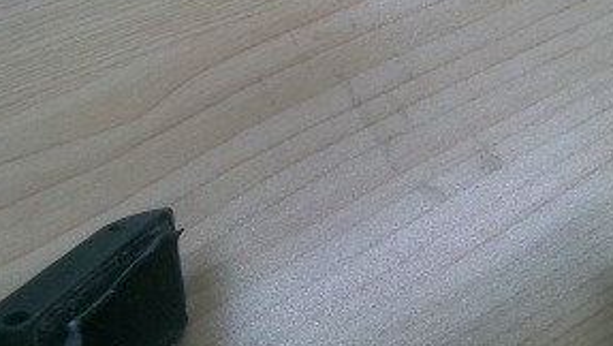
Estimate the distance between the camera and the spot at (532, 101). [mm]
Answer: Roughly 114 millimetres
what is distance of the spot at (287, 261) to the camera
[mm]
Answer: Roughly 103 millimetres
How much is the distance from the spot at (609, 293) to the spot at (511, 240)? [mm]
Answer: Roughly 23 millimetres
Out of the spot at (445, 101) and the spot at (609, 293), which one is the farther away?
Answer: The spot at (445, 101)
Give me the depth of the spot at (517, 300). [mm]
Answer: Roughly 93 millimetres
